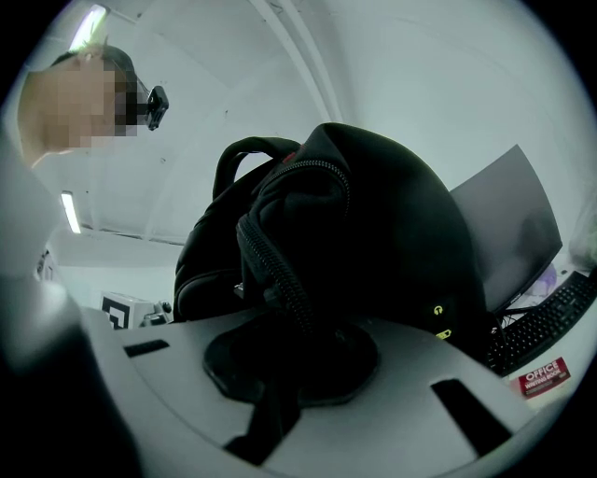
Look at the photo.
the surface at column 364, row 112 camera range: 1.32 m
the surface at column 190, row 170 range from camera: 2.00 m
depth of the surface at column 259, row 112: 1.61 m
